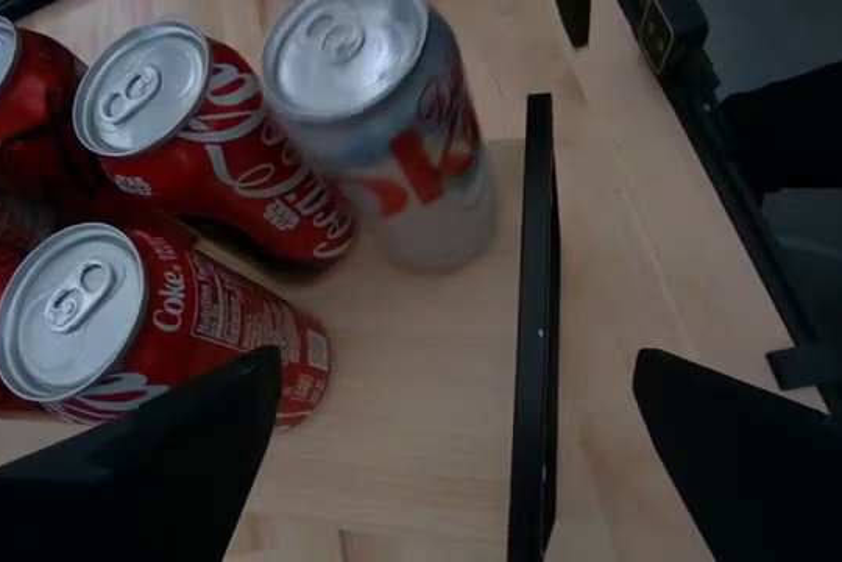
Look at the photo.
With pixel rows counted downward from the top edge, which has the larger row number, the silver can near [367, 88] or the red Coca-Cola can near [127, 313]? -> The red Coca-Cola can.
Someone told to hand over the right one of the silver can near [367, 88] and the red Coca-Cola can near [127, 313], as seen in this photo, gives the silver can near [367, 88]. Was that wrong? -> No.
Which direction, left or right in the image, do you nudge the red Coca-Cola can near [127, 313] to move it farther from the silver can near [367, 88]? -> Left.
